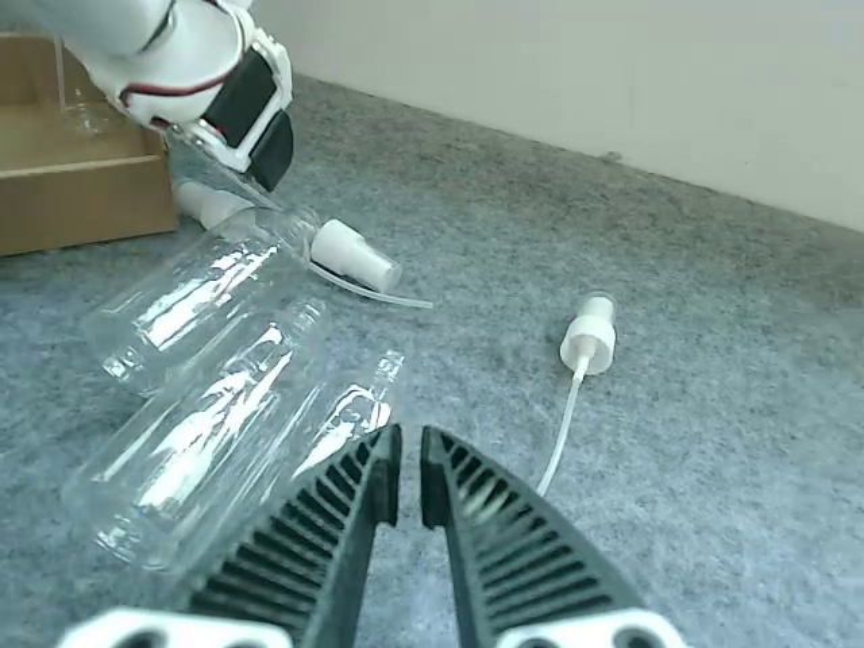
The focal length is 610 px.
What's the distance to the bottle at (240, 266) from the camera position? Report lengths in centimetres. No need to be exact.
roughly 28 centimetres
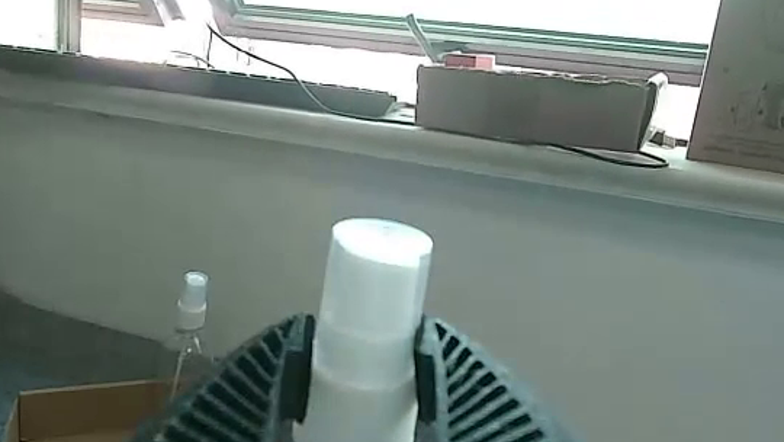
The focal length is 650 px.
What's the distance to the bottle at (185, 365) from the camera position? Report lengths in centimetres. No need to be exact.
roughly 51 centimetres
